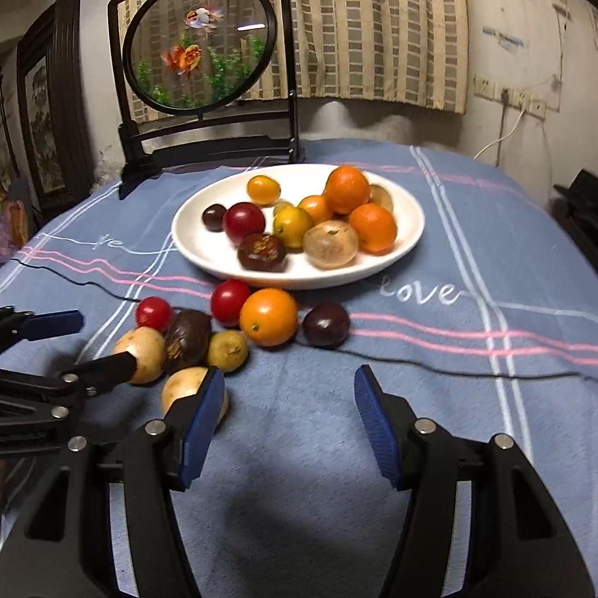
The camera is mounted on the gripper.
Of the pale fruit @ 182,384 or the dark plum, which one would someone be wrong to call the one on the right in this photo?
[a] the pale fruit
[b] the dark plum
[a] the pale fruit
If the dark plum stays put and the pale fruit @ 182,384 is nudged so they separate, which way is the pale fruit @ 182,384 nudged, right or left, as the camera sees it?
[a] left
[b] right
[a] left
